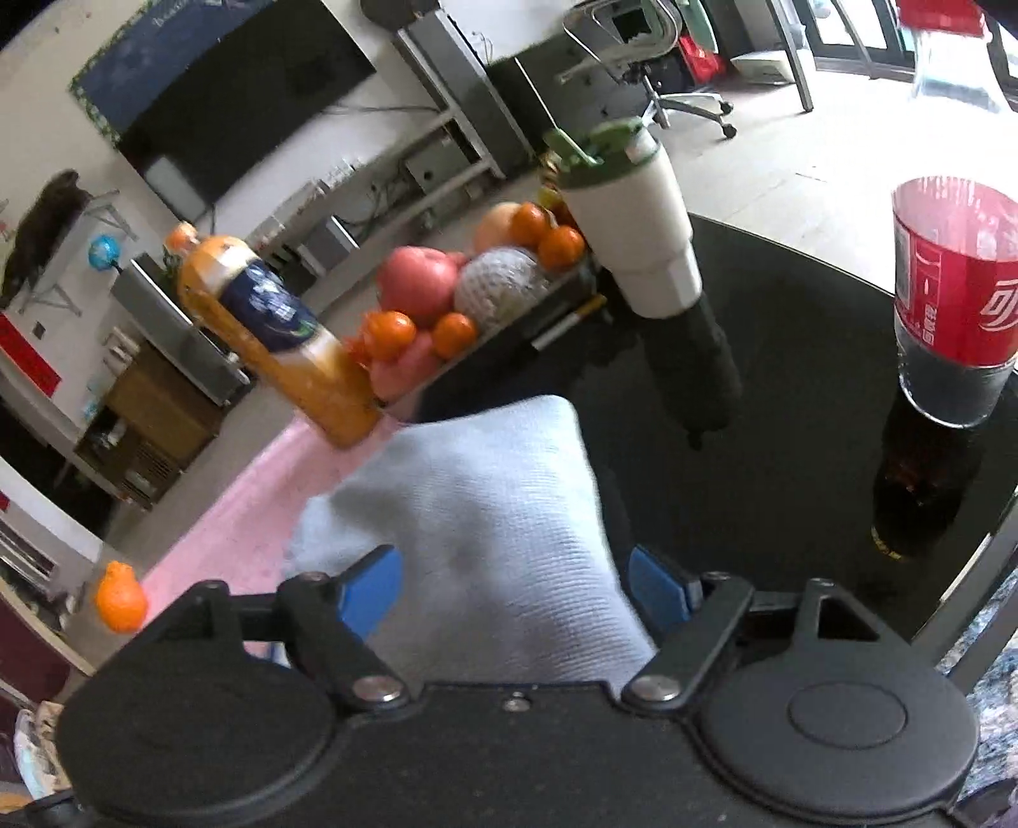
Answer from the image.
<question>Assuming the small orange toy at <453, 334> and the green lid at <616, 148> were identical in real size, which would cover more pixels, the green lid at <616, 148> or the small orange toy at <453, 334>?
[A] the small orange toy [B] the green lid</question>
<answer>[B] the green lid</answer>
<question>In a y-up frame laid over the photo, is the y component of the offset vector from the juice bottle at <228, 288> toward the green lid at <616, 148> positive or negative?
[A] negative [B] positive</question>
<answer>[B] positive</answer>
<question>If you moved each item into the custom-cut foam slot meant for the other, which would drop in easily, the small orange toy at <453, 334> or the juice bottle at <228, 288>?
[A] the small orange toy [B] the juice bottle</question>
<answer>[A] the small orange toy</answer>
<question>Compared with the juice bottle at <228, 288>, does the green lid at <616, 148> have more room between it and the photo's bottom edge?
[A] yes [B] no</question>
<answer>[A] yes</answer>
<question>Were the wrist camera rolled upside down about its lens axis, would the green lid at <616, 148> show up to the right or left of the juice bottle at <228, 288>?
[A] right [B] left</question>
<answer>[B] left</answer>
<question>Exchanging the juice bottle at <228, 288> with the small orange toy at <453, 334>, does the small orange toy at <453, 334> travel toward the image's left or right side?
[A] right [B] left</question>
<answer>[B] left</answer>
